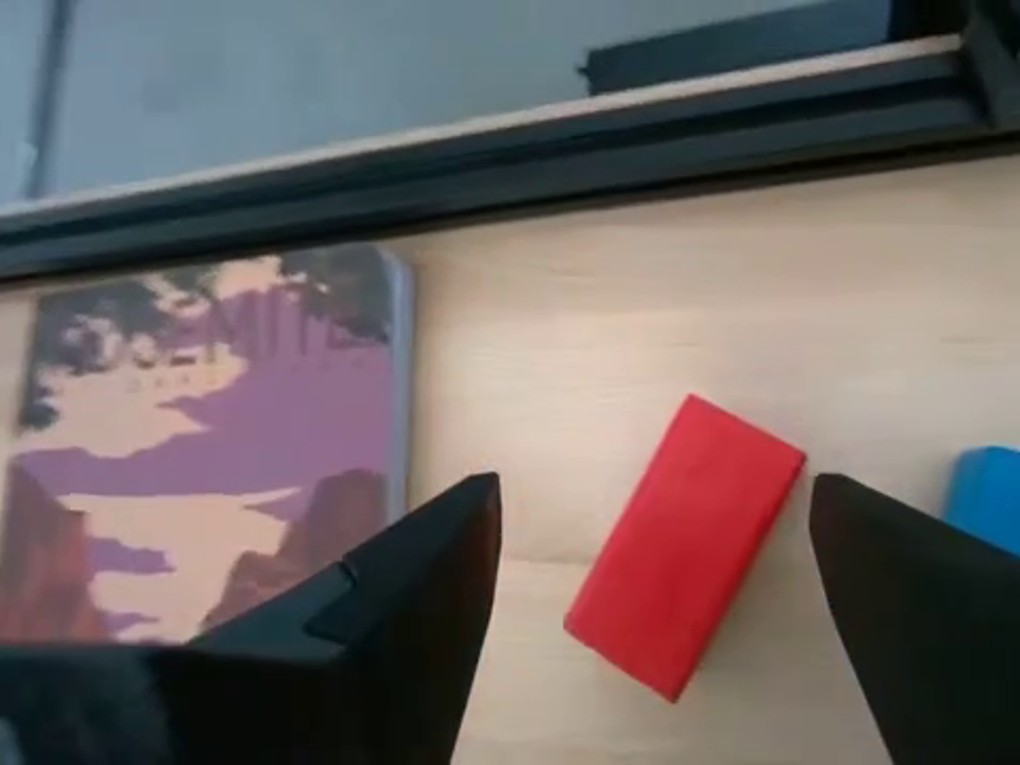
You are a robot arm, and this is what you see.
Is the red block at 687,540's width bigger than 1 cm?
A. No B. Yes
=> B
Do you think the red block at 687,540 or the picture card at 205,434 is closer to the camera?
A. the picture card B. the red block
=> B
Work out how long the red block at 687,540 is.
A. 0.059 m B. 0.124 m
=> A
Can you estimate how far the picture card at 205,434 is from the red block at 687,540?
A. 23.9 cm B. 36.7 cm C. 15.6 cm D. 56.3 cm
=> C
